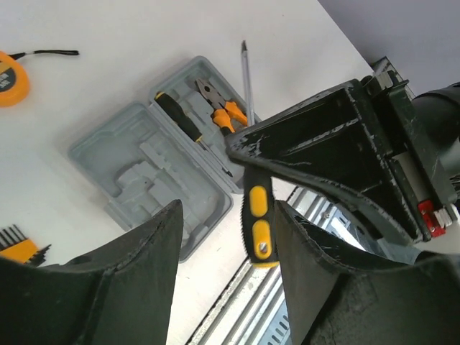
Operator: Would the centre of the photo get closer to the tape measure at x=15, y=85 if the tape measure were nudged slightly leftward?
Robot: no
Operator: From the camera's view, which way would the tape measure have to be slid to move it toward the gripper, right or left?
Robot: right
